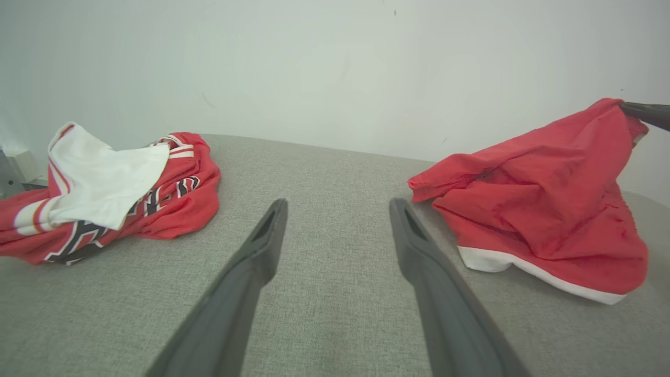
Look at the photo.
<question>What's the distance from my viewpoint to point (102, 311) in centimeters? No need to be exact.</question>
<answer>Its depth is about 18 cm.</answer>
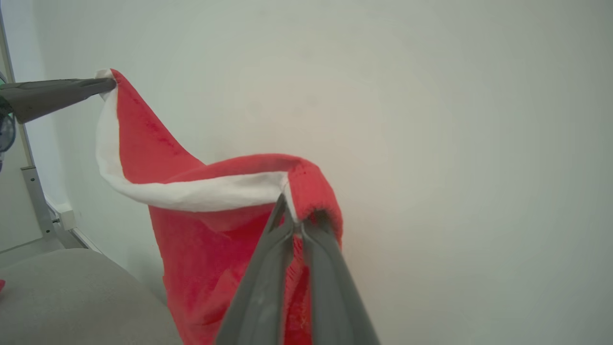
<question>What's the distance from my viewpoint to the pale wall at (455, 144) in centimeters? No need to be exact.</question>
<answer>Its depth is about 22 cm.</answer>
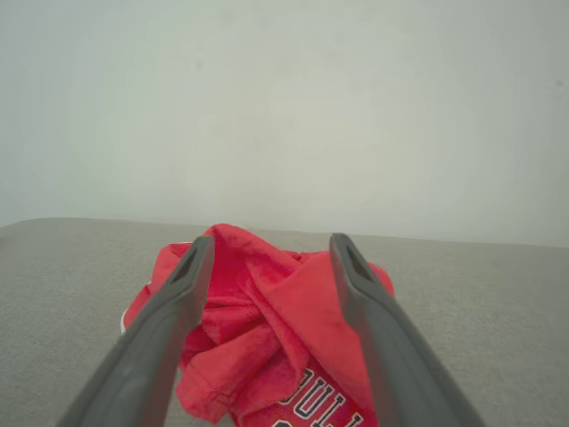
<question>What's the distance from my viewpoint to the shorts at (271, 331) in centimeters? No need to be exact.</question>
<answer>Its depth is about 17 cm.</answer>
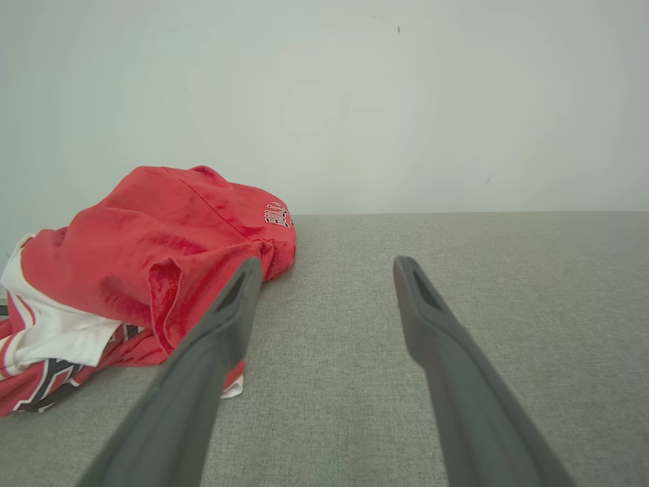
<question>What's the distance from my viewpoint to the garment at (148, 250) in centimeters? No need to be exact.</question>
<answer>Its depth is about 22 cm.</answer>
